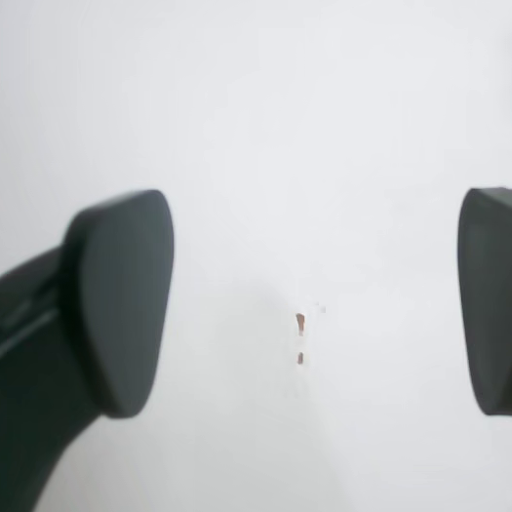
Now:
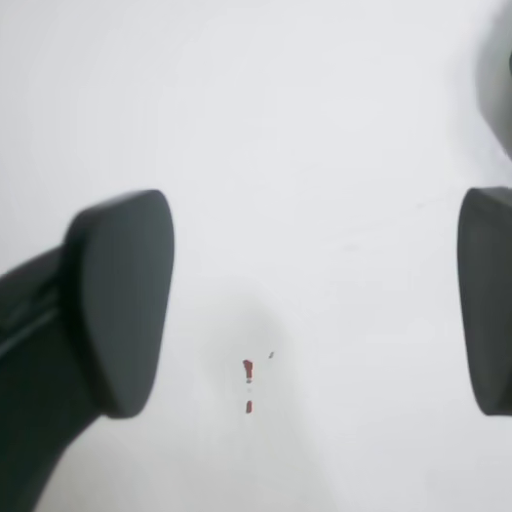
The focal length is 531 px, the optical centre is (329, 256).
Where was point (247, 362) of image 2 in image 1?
[299, 315]
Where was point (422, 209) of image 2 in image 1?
[479, 174]
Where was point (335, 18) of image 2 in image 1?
out of view
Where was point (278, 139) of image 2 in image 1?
[335, 100]
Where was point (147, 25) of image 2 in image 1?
out of view
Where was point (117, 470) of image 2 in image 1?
[170, 406]
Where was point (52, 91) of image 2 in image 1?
[112, 43]
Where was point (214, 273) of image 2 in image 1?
[268, 226]
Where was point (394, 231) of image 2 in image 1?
[449, 195]
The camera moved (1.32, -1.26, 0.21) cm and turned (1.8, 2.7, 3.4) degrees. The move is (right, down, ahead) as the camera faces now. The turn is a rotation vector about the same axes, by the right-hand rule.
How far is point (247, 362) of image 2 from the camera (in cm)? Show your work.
In image 1: (299, 315)
Lens distortion: small
Without the rotation = (299, 315) rotated by (-1.8, -2.7, -3.4) degrees = (278, 335)
Parallax in x = 278 - 247 = 31 px
Pixels from centre = 278 - 329 = -51 px
Depth = (focal length * move right - pixels from centre * move ahead) / parallax = (531 * 1.32 - (-51) * 0.21) / 31 = (700.92 - (-10.71)) / 31 = 711.63 / 31 = 23.0 cm
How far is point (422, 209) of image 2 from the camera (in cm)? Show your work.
In image 1: (479, 174)
Lens distortion: small
Without the rotation = (479, 174) rotated by (-1.8, -2.7, -3.4) degrees = (447, 184)
Parallax in x = 447 - 422 = 25 px
Pixels from centre = 447 - 329 = 118 px
Depth = (focal length * move right - pixels from centre * move ahead) / parallax = (531 * 1.32 - 118 * 0.21) / 25 = (700.92 - 24.78) / 25 = 676.14 / 25 = 27.0 cm
